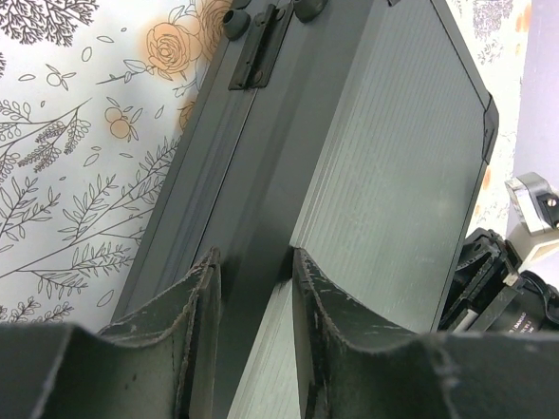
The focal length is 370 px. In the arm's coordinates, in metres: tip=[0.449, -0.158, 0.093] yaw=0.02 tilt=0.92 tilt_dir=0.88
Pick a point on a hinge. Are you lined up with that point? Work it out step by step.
Hinge: pixel (269, 26)
Spot straight below the gripper: (255, 257)
Error right in the picture ≈ 0.037 m
Error up in the picture ≈ 0.098 m
Picture right, in the arm's axes = (cos(yaw), sin(yaw)) = (cos(0.02), sin(0.02)) = (1.000, 0.020)
Picture up, in the arm's axes = (-sin(yaw), cos(yaw)) = (-0.020, 1.000)
Move = error right × picture right + error up × picture up = 0.037 × (1.000, 0.020) + 0.098 × (-0.020, 1.000) = (0.035, 0.099) m
New position = tip + move = (0.449, -0.158) + (0.035, 0.099) = (0.484, -0.059) m
Length of the move = √(0.035² + 0.099²) = 0.105 m
Lined up (within 0.02 m)? 0.105 ≥ 0.02, so no
